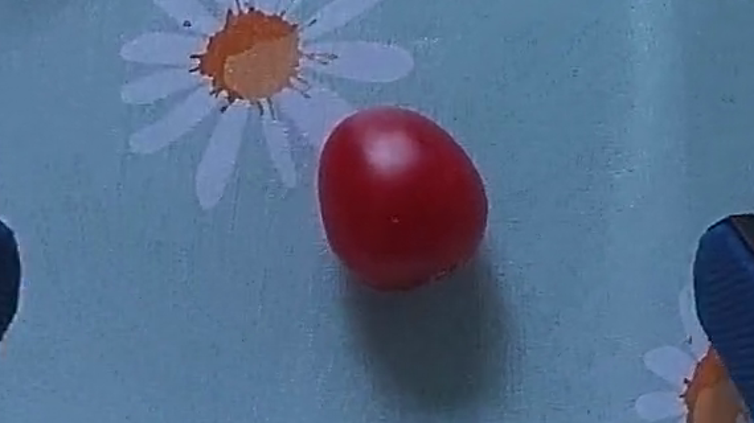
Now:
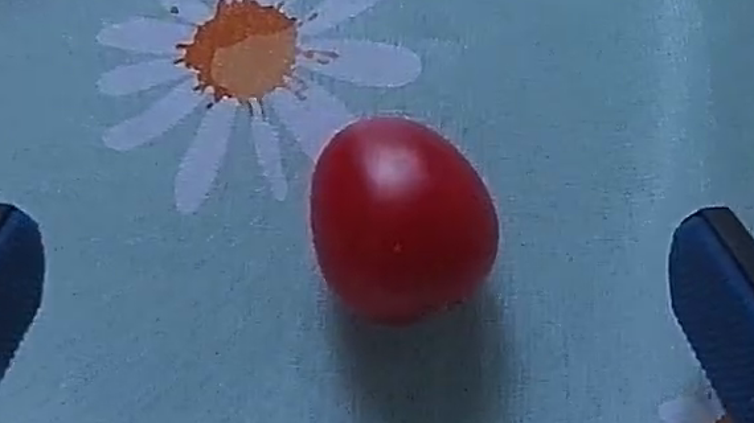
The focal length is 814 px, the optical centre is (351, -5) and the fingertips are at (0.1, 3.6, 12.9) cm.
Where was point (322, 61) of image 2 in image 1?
[322, 62]
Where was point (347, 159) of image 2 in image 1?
[348, 146]
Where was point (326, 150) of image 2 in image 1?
[329, 139]
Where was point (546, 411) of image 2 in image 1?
[542, 367]
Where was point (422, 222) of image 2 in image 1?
[417, 198]
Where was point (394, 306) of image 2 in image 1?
[397, 274]
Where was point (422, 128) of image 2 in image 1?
[416, 116]
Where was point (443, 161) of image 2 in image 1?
[436, 144]
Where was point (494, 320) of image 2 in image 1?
[490, 286]
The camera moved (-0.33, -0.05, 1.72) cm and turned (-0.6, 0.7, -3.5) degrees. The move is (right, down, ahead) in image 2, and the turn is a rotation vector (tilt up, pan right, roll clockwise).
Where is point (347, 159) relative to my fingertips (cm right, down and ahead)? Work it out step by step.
Match in image 1: (348, 146)
Lens distortion: small
Corrected for the turn = (348, 146) rotated by (0.6, -0.7, 3.5) degrees = (329, 136)
Disparity in y = 136 − 159 = -23 px
Pixels from centre = 136 − (-5) = 141 px
Depth = (focal length × move down − pixels from centre × move ahead) / disparity = (814 × (-0.05) − 141 × 1.72) / (-23) = (-40.7 − 242.52) / (-23) = -283.22 / (-23) = 12.3 cm
Right of the camera = (x − centre x) × depth / focal length = (347 − 351) × 12.3 / 814 = -0.1 cm
Down from the camera = (y − centre y) × depth / focal length = (159 − (-5)) × 12.3 / 814 = 2.5 cm
From the fingertips = (right, down, depth) − fingertips = (-0.1, 2.5, 12.3) − (0.1, 3.6, 12.9) = (-0.2, -1.1, -0.6) cm
Between the fingers? maybe
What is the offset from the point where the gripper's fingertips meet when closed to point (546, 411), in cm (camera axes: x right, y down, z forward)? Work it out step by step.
Match in image 1: (542, 367)
Lens distortion: too large to triangulate
Depth ≈ 12.3 cm
Right of the camera ≈ 3.3 cm
Down from the camera ≈ 7.1 cm
From the fingertips = (right, down, depth) − fingertips = (3.3, 7.1, 12.3) − (0.1, 3.6, 12.9) = (3.2, 3.5, -0.6) cm
Between the fingers? no
